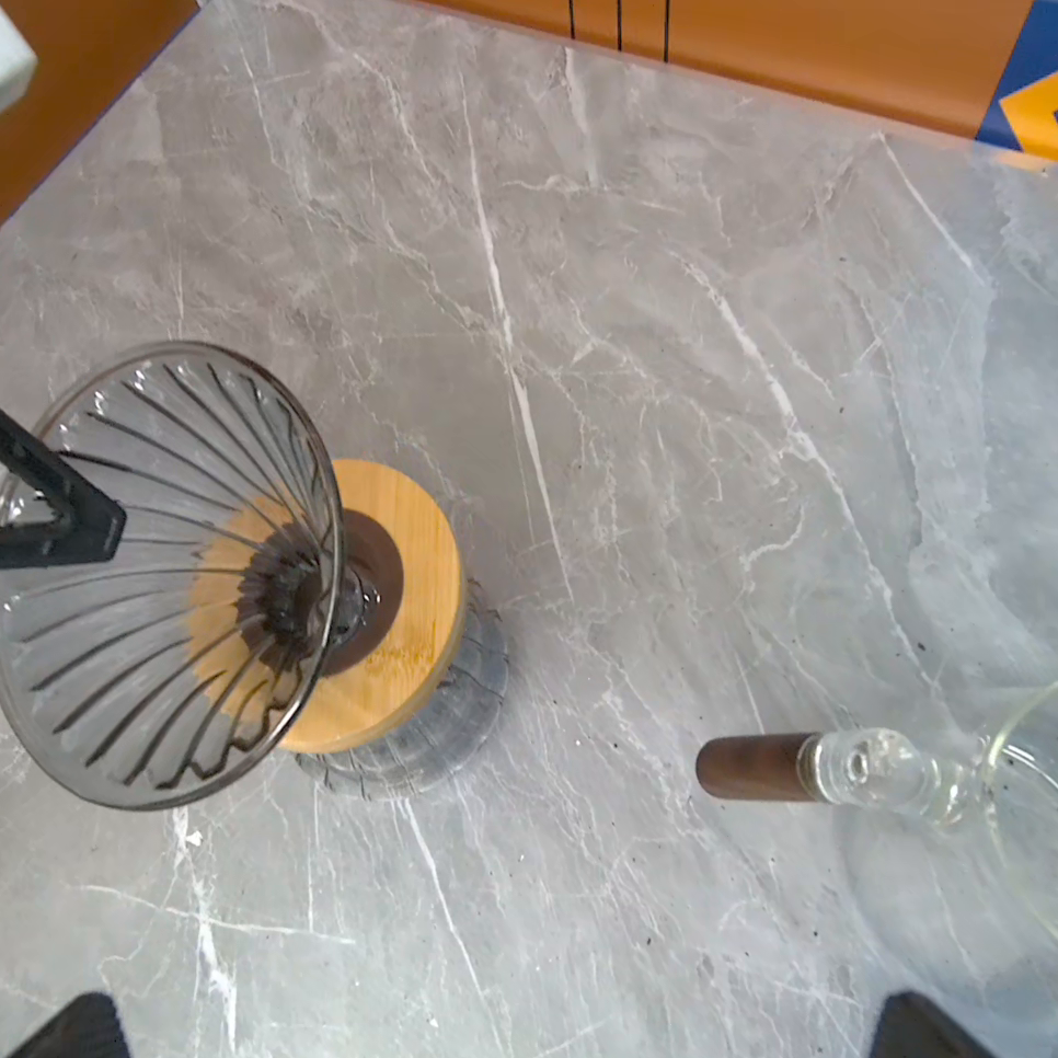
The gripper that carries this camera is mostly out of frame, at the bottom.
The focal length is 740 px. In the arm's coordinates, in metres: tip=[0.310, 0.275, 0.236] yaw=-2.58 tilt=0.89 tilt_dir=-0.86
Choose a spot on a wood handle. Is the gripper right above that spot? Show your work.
Wood handle: pixel (743, 765)
Going straight down, the gripper lands at: (600, 973)
Offset right in the picture ≈ 0.056 m
Offset up in the picture ≈ 0.063 m
Picture right, in the arm's axes = (cos(yaw), sin(yaw)) = (cos(-2.58), sin(-2.58)) = (-0.846, -0.533)
Picture up, in the arm's axes = (-sin(yaw), cos(yaw)) = (0.533, -0.846)
Move = offset right * picture right + offset up * picture up = 0.056 * (-0.846, -0.533) + 0.063 * (0.533, -0.846) = (-0.014, -0.083) m
Target = tip + move = (0.310, 0.275) + (-0.014, -0.083) = (0.296, 0.192) m
Length of the move = sqrt((-0.014)^2 + (-0.083)^2) = 0.084 m
Lined up (within 0.02 m)? 0.084 >= 0.02, so no
